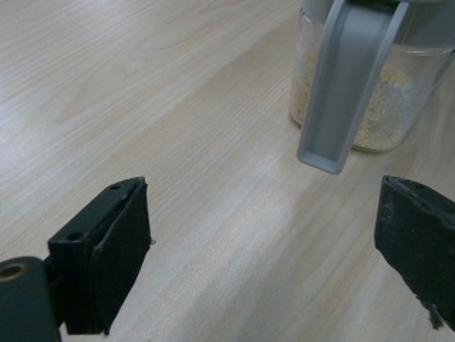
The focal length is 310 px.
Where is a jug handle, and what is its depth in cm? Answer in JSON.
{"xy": [363, 23], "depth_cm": 10.4}
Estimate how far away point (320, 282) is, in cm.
13.7
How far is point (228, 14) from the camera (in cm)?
27.2
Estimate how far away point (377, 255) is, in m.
0.144
